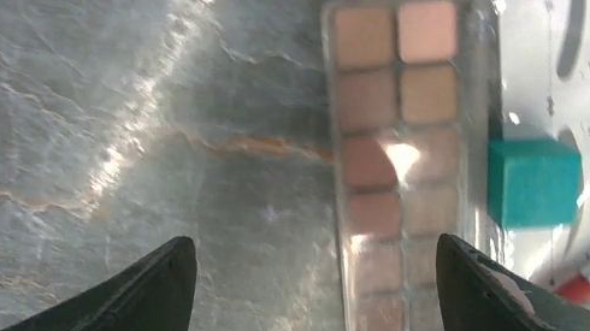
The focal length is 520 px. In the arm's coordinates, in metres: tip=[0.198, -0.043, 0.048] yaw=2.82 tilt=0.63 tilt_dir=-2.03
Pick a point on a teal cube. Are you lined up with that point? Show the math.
Teal cube: at (534, 183)
Going straight down, the gripper lands at: (302, 207)
Offset right in the image ≈ 0.072 m
Offset up in the image ≈ 0.014 m
Image right, in the arm's axes = (cos(yaw), sin(yaw)) = (cos(2.82), sin(2.82)) = (-0.949, 0.316)
Image up, in the arm's axes = (-sin(yaw), cos(yaw)) = (-0.316, -0.949)
Move = offset right × image right + offset up × image up = 0.072 × (-0.949, 0.316) + 0.014 × (-0.316, -0.949) = (-0.073, 0.009) m
Target = tip + move = (0.198, -0.043) + (-0.073, 0.009) = (0.125, -0.034) m
Distance to move = √((-0.073)² + 0.009²) = 0.074 m
Lined up (within 0.02 m)? 0.074 ≥ 0.02, so no
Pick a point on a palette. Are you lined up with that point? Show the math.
Palette: at (400, 165)
Going straight down, the gripper lands at: (302, 207)
Offset right in the image ≈ 0.035 m
Offset up in the image ≈ 0.016 m
Image right, in the arm's axes = (cos(yaw), sin(yaw)) = (cos(2.82), sin(2.82)) = (-0.949, 0.316)
Image up, in the arm's axes = (-sin(yaw), cos(yaw)) = (-0.316, -0.949)
Move = offset right × image right + offset up × image up = 0.035 × (-0.949, 0.316) + 0.016 × (-0.316, -0.949) = (-0.038, -0.004) m
Target = tip + move = (0.198, -0.043) + (-0.038, -0.004) = (0.160, -0.047) m
Distance to move = √((-0.038)² + (-0.004)²) = 0.038 m
Lined up (within 0.02 m)? 0.038 ≥ 0.02, so no
